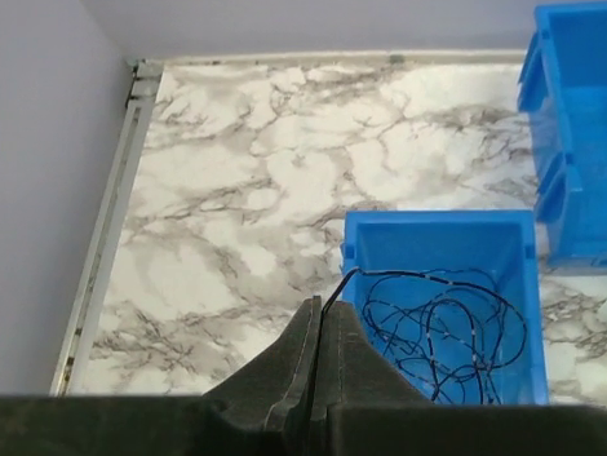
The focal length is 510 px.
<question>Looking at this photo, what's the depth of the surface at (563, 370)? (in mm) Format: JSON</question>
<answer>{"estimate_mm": 439}</answer>
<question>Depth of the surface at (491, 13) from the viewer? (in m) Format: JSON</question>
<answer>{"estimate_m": 0.556}</answer>
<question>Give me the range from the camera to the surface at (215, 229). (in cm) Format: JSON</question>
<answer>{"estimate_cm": 56.4}</answer>
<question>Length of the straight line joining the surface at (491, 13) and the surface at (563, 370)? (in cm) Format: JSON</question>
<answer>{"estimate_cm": 39.0}</answer>
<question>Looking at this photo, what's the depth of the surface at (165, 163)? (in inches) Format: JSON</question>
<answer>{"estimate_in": 24.1}</answer>
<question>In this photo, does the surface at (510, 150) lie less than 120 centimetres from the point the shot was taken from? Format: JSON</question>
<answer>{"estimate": true}</answer>
